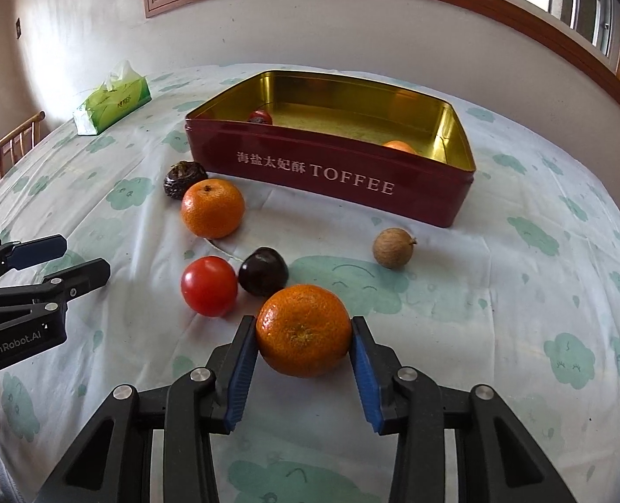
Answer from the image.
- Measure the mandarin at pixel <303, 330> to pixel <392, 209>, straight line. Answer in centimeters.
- 12.7 cm
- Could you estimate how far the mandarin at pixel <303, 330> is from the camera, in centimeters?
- 9.9 cm
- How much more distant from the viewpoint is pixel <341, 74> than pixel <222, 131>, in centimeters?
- 24.1 cm
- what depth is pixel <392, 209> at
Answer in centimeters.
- 19.1 cm
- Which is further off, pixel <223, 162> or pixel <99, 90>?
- pixel <99, 90>
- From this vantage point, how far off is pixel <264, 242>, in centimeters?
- 17.2 cm
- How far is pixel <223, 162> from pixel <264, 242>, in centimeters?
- 9.0 cm
